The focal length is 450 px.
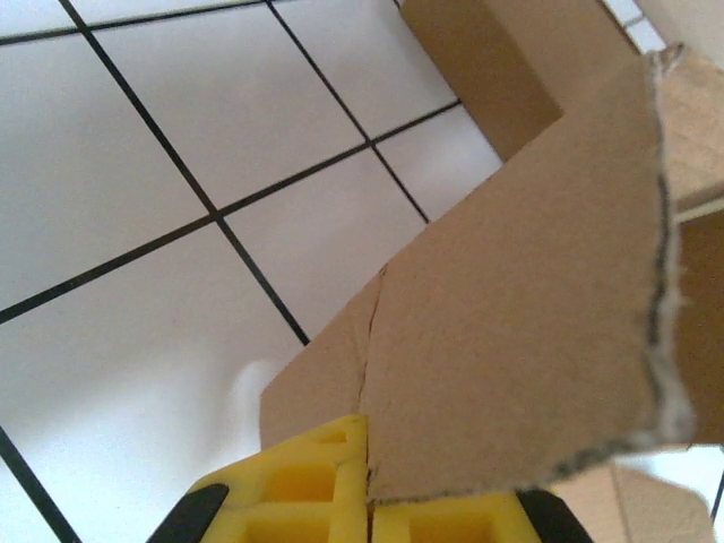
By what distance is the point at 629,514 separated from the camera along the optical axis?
224 millimetres

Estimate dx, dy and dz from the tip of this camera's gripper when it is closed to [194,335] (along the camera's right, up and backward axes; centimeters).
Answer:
(-6.5, 1.1, -7.7)

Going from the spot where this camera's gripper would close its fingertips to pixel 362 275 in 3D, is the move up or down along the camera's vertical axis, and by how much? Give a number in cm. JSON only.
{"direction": "up", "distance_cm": 3.3}

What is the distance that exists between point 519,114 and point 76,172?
0.240m

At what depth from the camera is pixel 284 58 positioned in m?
0.241

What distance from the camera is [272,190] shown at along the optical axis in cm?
20.8

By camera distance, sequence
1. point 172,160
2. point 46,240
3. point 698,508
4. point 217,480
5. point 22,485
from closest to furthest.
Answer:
point 217,480
point 22,485
point 46,240
point 172,160
point 698,508

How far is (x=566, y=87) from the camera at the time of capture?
267mm

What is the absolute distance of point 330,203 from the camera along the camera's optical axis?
221 mm

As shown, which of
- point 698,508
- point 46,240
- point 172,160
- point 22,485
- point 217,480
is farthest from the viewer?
point 698,508

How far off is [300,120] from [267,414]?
147 mm

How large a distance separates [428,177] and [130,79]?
0.157 meters

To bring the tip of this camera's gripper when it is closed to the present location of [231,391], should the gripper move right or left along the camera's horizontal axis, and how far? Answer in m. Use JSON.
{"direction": "left", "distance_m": 0.050}

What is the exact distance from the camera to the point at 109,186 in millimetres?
175

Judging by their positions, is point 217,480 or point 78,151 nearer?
point 217,480

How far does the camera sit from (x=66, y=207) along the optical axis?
165mm

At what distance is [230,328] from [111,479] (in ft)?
0.208

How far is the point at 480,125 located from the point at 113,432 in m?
0.268

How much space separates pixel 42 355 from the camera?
14.6 centimetres

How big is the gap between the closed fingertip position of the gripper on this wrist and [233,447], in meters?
0.089

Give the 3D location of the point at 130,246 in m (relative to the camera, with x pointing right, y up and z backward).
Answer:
(-0.088, 0.011, -0.171)

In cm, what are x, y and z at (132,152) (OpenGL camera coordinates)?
(-9.4, 5.0, -18.4)

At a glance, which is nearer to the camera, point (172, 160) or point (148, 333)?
point (148, 333)

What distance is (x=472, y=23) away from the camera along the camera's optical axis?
270mm

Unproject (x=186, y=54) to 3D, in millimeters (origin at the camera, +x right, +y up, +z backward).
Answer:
(-83, 105, -212)

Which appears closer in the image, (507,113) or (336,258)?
(336,258)

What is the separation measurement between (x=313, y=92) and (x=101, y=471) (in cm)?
19.8
